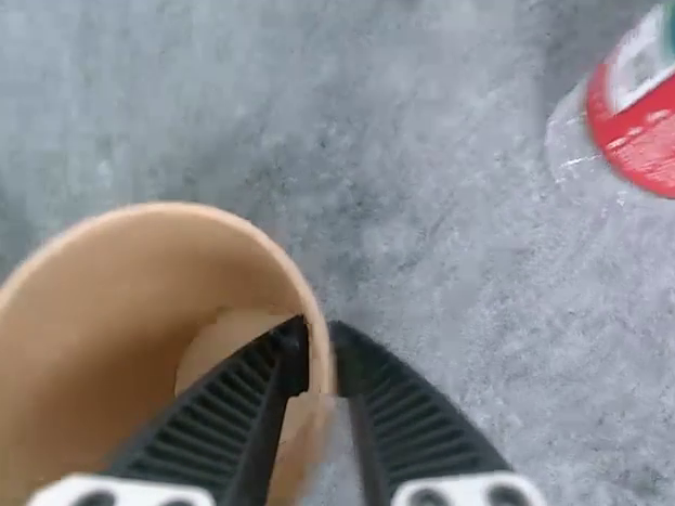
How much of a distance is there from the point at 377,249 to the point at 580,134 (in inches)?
3.62

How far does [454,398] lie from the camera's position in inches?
7.29

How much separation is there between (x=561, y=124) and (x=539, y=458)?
5.16 inches

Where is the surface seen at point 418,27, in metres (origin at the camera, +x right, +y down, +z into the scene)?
(0.034, -0.094, 0.207)

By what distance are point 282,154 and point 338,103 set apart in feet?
0.103

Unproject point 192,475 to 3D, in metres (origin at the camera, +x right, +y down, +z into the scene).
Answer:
(-0.024, 0.036, 0.081)

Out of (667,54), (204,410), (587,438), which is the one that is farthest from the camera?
(587,438)

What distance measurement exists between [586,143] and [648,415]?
107mm

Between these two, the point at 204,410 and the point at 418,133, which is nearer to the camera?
the point at 204,410

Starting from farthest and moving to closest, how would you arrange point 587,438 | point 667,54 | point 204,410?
point 587,438 > point 667,54 > point 204,410

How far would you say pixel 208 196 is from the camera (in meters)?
0.189

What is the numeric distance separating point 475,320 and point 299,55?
127 millimetres

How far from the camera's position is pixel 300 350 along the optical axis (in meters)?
0.118

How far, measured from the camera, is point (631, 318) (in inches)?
7.66

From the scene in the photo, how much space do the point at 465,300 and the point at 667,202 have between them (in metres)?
0.095

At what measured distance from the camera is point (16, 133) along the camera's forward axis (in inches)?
7.38

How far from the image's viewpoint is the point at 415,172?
19.7cm

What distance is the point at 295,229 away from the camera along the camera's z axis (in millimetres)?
190

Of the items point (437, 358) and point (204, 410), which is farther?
point (437, 358)

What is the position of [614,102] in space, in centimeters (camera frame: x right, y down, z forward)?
(9.9, -5.4, 17.8)

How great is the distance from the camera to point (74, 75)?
193 mm

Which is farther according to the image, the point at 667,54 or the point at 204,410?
the point at 667,54

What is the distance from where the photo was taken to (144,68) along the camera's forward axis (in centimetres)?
19.5
